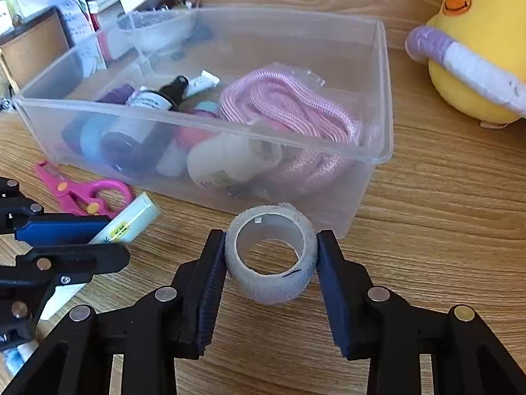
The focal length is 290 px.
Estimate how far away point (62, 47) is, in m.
0.28
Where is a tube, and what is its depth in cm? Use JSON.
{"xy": [133, 218], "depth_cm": 14.0}
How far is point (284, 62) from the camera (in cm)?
25.6
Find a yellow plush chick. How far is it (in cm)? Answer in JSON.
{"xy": [501, 43], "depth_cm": 14.7}
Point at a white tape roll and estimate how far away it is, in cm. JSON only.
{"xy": [275, 287], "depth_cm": 10.2}
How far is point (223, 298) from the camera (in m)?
0.14
